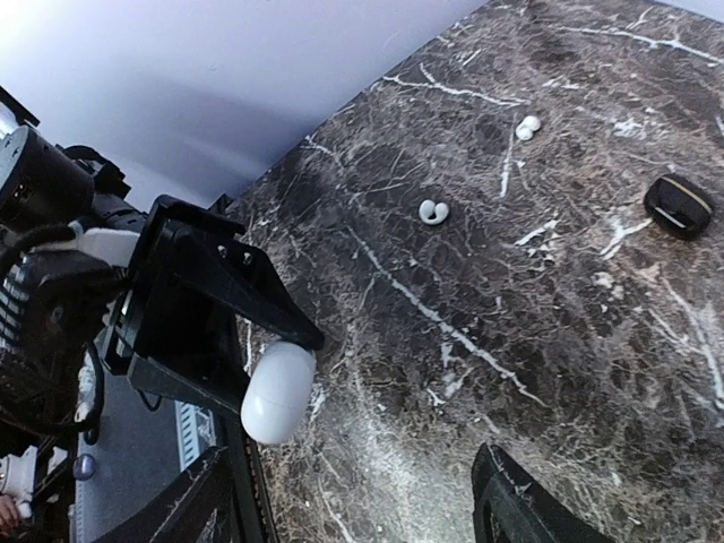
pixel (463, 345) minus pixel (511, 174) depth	-5 cm
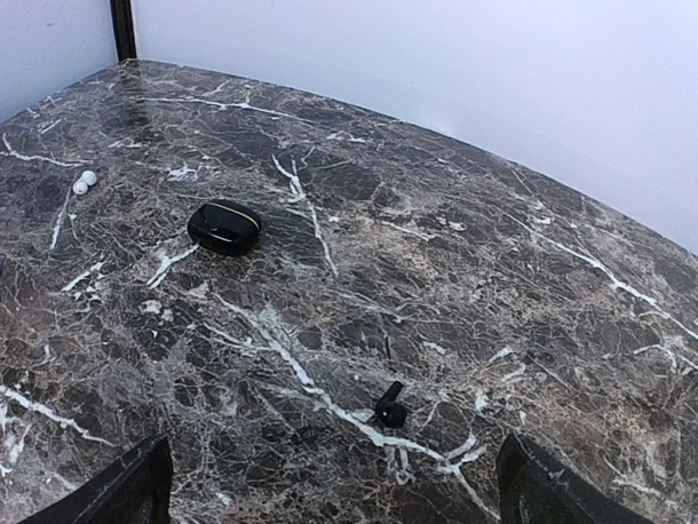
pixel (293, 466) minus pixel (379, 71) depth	-29 cm
